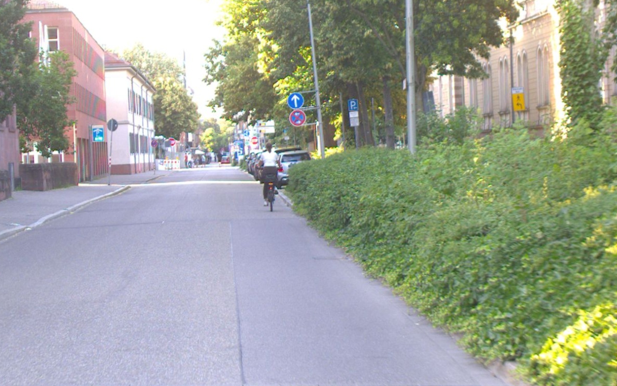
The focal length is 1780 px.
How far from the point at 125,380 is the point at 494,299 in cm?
298

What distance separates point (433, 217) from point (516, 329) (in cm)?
755

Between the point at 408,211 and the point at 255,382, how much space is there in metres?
8.48

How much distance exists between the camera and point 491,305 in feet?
45.2

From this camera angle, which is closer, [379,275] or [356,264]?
[379,275]

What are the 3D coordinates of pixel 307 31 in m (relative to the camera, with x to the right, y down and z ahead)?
(-0.05, -6.49, 71.87)

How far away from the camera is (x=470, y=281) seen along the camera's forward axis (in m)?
14.8

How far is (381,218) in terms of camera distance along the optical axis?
79.3 ft

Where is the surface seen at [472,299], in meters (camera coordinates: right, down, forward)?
(1.33, 0.86, 14.54)

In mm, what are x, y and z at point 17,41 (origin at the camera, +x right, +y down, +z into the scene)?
(-8121, -4224, 49332)

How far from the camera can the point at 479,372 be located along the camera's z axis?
13.1 meters

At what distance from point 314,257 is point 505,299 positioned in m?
15.1

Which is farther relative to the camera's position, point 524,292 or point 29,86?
point 29,86

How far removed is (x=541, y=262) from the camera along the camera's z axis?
1333 cm

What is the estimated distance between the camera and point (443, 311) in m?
15.8

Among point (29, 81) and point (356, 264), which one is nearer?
point (356, 264)

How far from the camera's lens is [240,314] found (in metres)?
18.0

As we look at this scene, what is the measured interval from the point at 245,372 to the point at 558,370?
10.8 ft

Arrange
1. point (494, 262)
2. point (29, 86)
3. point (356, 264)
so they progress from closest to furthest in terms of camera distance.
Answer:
1. point (494, 262)
2. point (356, 264)
3. point (29, 86)

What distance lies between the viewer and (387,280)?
21072 mm

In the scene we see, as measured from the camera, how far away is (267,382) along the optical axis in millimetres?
12656

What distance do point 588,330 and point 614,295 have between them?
3.40 feet

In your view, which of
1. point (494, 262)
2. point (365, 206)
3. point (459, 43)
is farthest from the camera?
point (459, 43)
